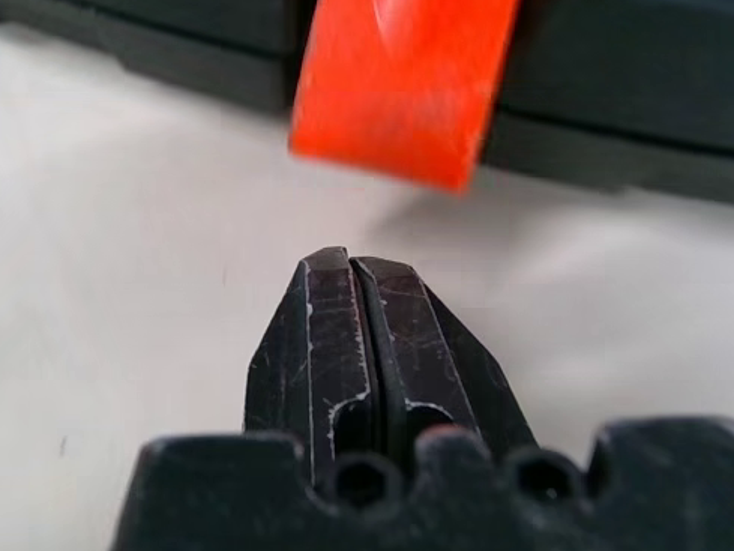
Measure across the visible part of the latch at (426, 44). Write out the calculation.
Real size ≈ 2.7 cm
Edge pixels: (313, 18), (503, 63)
Apparent size = √((503 - 313)² + (63 - 18)²) = 195 px
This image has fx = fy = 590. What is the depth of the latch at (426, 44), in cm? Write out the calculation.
Depth = focal length · real size / apparent size = 590 · 2.7 / 195 = 8.2 cm
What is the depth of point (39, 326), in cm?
12.1
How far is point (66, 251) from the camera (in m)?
0.127
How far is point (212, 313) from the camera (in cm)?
12.3
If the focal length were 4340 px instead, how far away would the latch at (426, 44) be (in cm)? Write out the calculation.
Depth = focal length · real size / apparent size = 4340 · 2.7 / 195 = 60.1 cm
